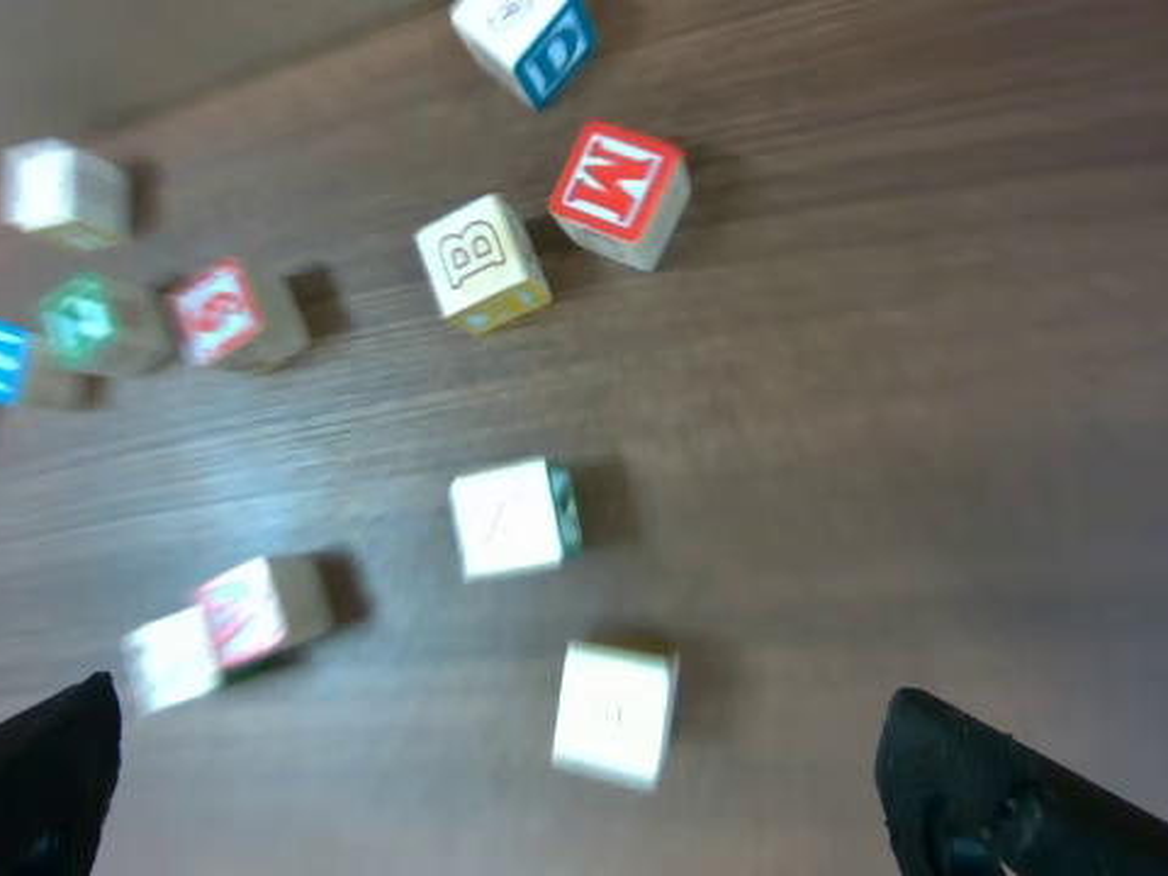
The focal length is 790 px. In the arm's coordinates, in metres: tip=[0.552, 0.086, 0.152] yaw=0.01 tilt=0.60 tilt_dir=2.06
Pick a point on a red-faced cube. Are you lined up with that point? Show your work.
Red-faced cube: pixel (621, 193)
Where the gripper would land if lowered vertically: (655, 593)
Gap right in the picture ≈ -0.004 m
Gap up in the picture ≈ 0.119 m
Picture right, in the arm's axes = (cos(yaw), sin(yaw)) = (cos(0.01), sin(0.01)) = (1.000, 0.010)
Picture up, in the arm's axes = (-sin(yaw), cos(yaw)) = (-0.010, 1.000)
Move = gap right × picture right + gap up × picture up = -0.004 × (1.000, 0.010) + 0.119 × (-0.010, 1.000) = (-0.005, 0.119) m
New position = tip + move = (0.552, 0.086) + (-0.005, 0.119) = (0.547, 0.205) m
Length of the move = √((-0.005)² + 0.119²) = 0.119 m
Lined up (within 0.02 m)? 0.119 ≥ 0.02, so no
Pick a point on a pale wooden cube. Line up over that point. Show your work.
Pale wooden cube: pixel (475, 251)
Where the gripper would land if lowered vertically: (655, 593)
Gap right in the picture ≈ -0.050 m
Gap up in the picture ≈ 0.107 m
Picture right, in the arm's axes = (cos(yaw), sin(yaw)) = (cos(0.01), sin(0.01)) = (1.000, 0.010)
Picture up, in the arm's axes = (-sin(yaw), cos(yaw)) = (-0.010, 1.000)
Move = gap right × picture right + gap up × picture up = -0.050 × (1.000, 0.010) + 0.107 × (-0.010, 1.000) = (-0.051, 0.106) m
New position = tip + move = (0.552, 0.086) + (-0.051, 0.106) = (0.501, 0.192) m
Length of the move = √((-0.051)² + 0.106²) = 0.118 m
Lined up already (within 0.02 m)? 0.118 ≥ 0.02, so no
